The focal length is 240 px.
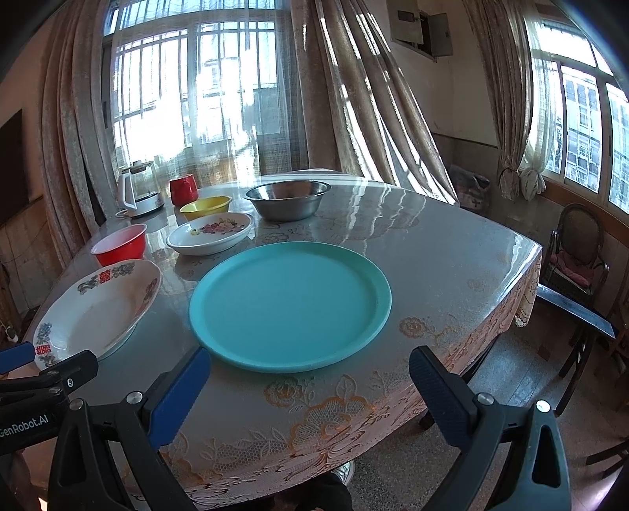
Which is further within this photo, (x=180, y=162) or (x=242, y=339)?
(x=180, y=162)

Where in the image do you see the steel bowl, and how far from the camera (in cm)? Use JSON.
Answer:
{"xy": [287, 199], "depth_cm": 38.6}

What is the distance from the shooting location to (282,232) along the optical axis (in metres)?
0.39

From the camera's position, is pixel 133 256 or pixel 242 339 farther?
pixel 133 256

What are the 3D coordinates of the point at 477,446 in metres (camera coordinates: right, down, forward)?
(0.044, 0.046, 0.040)

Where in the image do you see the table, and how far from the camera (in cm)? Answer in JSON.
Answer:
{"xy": [452, 252], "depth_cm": 31.6}

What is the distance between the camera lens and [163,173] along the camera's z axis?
0.93 meters

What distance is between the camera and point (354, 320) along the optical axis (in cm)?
20.4

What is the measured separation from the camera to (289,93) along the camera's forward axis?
3.328ft

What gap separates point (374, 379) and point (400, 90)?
1497 mm

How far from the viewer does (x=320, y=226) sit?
0.41m

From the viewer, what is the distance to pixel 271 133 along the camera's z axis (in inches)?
43.69

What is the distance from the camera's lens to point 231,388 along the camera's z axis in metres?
0.16

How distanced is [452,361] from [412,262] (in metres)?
0.14

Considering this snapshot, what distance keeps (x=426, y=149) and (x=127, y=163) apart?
1.70m

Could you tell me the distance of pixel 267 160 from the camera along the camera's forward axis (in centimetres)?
116.8

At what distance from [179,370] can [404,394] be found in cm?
15.3

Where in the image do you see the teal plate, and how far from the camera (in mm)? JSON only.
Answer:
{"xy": [291, 303], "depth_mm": 230}

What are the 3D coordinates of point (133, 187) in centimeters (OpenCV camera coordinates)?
(-53.1, -26.0, 54.6)

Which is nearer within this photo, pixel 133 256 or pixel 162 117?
pixel 133 256
